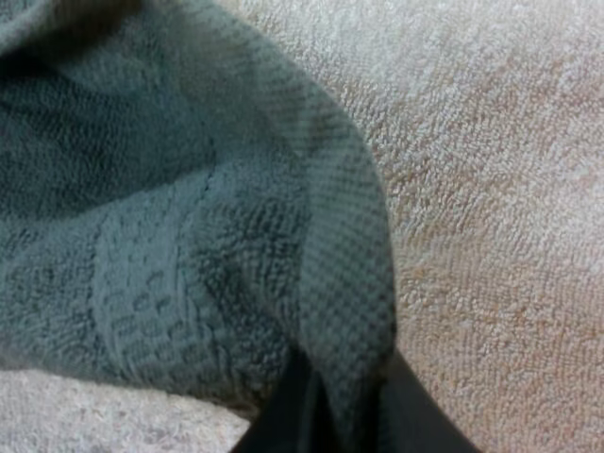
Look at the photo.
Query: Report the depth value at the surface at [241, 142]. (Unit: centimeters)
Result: 15cm
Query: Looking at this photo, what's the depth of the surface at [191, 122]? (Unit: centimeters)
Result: 16cm
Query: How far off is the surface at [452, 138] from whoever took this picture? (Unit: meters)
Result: 0.21m
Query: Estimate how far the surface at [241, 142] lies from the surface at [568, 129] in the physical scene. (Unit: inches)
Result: 5in
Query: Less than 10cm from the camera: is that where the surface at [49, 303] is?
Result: no
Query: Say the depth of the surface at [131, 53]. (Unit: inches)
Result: 6in
